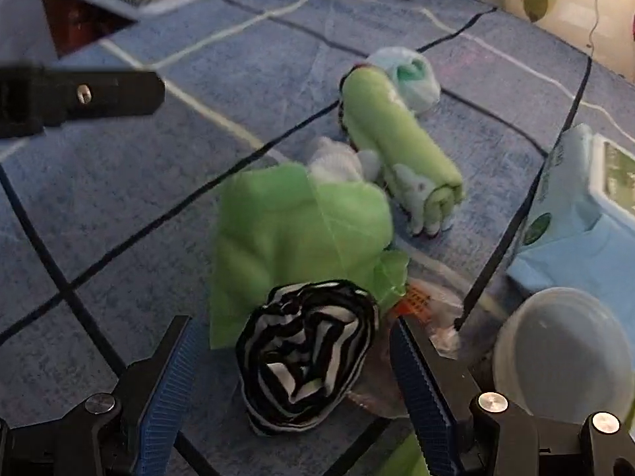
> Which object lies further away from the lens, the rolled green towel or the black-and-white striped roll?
The rolled green towel
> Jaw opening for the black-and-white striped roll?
Around 5 centimeters
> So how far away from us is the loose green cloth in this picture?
Around 18 centimeters
